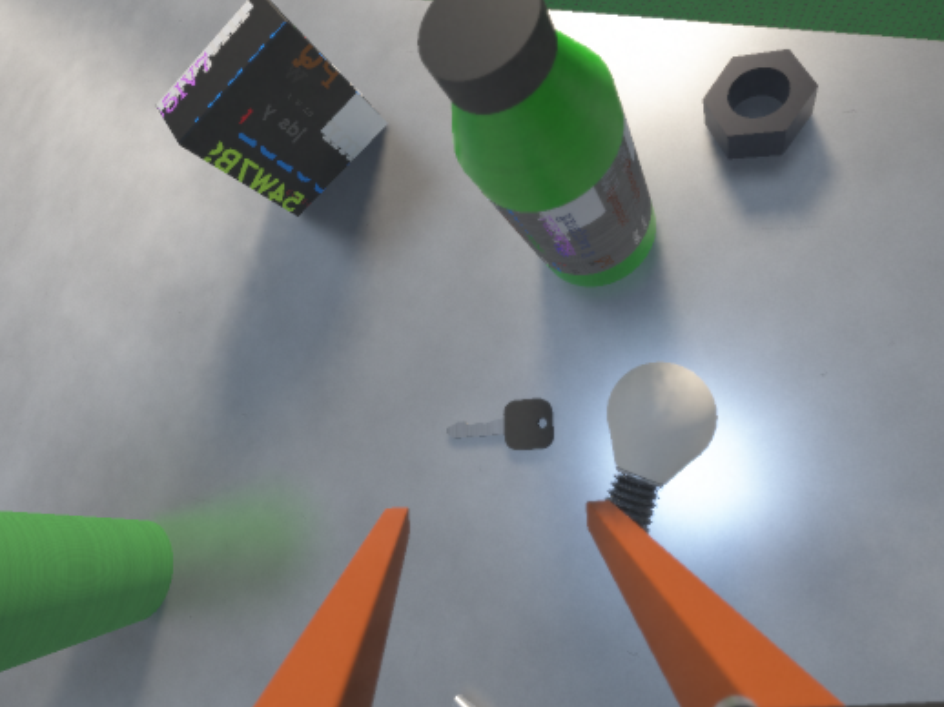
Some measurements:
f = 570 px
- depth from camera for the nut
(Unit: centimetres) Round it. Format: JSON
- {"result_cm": 21}
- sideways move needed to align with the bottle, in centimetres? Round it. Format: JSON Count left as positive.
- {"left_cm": -1}
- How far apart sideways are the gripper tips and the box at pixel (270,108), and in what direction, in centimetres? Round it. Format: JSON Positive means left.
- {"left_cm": 9}
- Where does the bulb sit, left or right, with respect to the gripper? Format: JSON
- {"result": "right"}
